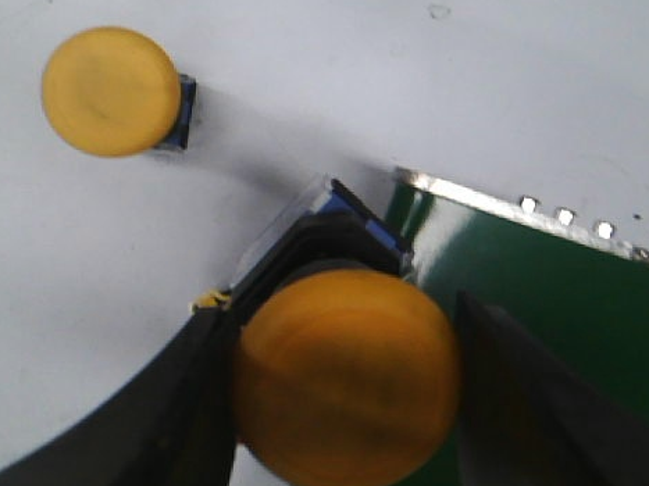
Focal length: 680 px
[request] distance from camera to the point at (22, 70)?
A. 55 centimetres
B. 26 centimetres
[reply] B
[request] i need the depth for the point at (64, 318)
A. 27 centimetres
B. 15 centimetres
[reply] A
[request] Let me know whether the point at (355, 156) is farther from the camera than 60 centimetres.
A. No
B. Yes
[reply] A
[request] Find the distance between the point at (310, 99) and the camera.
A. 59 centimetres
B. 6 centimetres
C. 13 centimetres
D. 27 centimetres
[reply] D
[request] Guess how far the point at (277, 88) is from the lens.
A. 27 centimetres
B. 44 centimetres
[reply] A
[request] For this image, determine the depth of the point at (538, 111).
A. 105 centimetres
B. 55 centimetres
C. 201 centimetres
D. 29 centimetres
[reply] D
